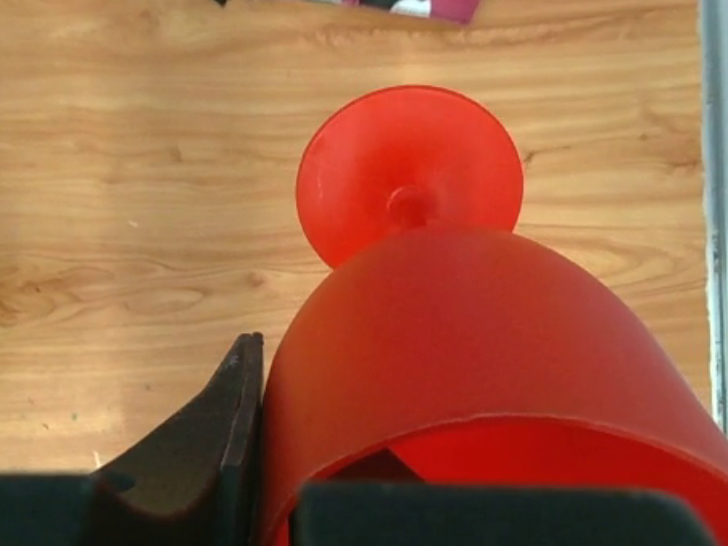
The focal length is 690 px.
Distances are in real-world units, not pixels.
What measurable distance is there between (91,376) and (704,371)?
1.163 ft

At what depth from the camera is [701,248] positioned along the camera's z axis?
0.41 metres

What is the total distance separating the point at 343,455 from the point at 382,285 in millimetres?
38

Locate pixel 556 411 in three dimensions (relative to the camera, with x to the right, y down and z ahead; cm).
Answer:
(2.1, 1.6, 8.0)

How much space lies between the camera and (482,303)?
100 mm

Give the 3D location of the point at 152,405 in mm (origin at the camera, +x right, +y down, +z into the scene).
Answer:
(-122, 76, 389)

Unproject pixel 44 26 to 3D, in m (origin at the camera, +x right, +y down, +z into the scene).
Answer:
(-0.178, -0.137, 0.369)

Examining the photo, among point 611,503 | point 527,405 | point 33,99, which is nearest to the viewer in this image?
point 611,503

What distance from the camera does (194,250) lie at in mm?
385

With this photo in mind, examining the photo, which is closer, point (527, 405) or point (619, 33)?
point (527, 405)

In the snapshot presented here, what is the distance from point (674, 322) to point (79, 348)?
0.34 metres

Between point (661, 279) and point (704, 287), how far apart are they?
0.086ft

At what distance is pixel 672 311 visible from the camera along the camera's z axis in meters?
0.41

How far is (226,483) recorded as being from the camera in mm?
73

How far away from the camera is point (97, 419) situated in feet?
1.27

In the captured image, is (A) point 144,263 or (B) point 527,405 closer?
(B) point 527,405

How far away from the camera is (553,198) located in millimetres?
403

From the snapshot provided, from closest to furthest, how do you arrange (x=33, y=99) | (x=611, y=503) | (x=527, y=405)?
(x=611, y=503), (x=527, y=405), (x=33, y=99)

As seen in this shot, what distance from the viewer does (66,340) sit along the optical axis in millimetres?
382

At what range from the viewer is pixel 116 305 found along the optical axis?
383mm

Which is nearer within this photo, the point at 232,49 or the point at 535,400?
the point at 535,400

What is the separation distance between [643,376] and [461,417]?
0.096 feet
